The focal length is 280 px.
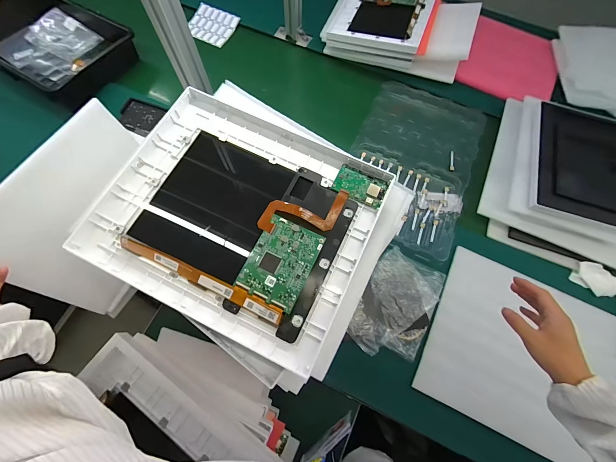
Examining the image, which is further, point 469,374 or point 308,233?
point 469,374

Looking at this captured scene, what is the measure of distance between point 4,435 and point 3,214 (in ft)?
0.939

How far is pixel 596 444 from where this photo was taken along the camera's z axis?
0.304m

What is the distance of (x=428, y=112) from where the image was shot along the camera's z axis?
793 mm

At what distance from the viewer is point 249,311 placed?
0.994 ft

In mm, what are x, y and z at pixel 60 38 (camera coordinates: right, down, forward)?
(-751, -583, 848)

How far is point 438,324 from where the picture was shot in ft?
2.021

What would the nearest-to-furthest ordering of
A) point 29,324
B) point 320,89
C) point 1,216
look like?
point 29,324, point 1,216, point 320,89

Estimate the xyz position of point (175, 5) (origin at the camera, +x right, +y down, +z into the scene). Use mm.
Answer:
(-209, -356, 441)

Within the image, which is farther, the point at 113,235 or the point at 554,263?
the point at 554,263

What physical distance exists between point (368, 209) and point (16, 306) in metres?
0.428

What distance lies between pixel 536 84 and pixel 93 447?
1.238 meters

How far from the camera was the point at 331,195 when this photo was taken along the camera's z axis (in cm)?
34.6

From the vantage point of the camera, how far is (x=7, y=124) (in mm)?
794

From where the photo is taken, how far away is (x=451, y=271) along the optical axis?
0.646 meters

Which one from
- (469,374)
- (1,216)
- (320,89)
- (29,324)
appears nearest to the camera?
(29,324)

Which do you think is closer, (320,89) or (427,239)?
(427,239)

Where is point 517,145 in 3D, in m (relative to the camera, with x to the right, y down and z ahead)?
(0.524, -0.214, 0.703)

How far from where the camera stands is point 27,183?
0.387m

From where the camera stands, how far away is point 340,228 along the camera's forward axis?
1.095ft

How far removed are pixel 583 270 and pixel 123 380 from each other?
942 millimetres

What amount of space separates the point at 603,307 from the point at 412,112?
64.7 centimetres

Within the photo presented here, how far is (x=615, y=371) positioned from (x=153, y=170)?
3.337ft
